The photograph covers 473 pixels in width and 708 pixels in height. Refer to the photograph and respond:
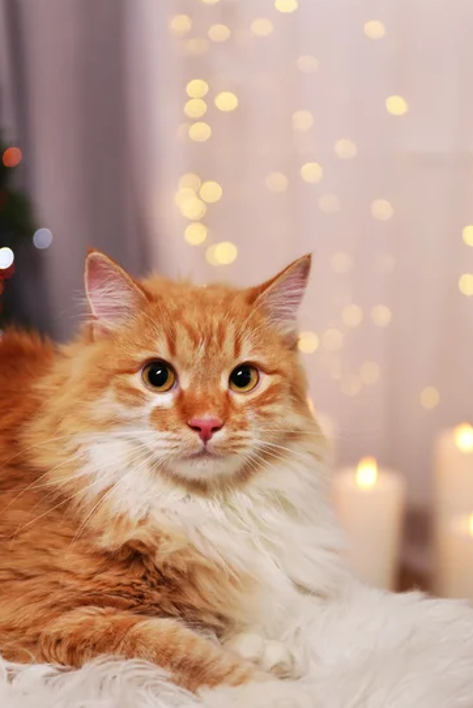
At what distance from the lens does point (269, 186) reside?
7.28ft

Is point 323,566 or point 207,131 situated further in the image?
point 207,131

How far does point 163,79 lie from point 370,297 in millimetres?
892

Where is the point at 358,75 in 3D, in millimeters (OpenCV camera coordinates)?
(336, -767, 2081)

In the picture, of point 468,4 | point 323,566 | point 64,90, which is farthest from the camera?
point 64,90

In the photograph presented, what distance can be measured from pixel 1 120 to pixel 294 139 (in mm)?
1041

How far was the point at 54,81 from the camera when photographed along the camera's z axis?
250 cm

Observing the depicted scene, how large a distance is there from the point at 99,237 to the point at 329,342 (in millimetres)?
903

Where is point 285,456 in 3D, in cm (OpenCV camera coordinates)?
(8, 17, 123)

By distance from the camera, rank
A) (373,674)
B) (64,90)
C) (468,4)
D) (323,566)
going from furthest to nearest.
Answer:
(64,90), (468,4), (323,566), (373,674)

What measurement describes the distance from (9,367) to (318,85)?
1269mm

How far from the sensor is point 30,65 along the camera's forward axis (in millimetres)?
2504

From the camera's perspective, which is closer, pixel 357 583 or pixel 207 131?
pixel 357 583

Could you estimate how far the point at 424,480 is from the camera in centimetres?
220

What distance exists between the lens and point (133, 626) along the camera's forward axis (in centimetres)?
106

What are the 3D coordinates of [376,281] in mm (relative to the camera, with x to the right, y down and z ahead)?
(399, -206, 2145)

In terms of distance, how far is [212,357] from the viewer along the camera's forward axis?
116 centimetres

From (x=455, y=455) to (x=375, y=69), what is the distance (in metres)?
1.06

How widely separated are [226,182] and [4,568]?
1.46 metres

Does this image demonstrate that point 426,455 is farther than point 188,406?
Yes

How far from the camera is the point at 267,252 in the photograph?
225 cm

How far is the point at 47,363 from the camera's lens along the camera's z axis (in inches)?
53.1

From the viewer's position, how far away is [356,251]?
215 centimetres
